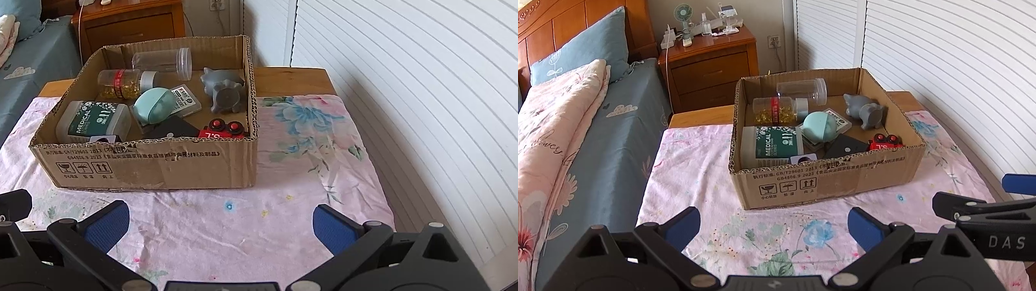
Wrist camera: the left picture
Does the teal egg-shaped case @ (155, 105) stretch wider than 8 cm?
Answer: No
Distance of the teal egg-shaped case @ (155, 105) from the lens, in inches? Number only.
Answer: 13.6
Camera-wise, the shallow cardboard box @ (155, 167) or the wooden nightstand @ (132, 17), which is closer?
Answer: shallow cardboard box
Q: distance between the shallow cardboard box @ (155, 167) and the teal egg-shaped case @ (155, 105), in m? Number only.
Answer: 0.096
